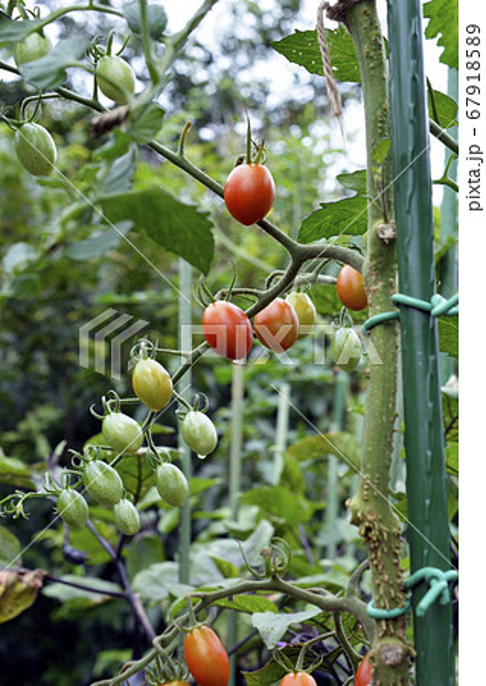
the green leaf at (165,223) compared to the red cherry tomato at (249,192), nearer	the green leaf
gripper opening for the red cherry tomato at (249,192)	1.1 inches
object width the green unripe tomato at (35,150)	0.9 inches
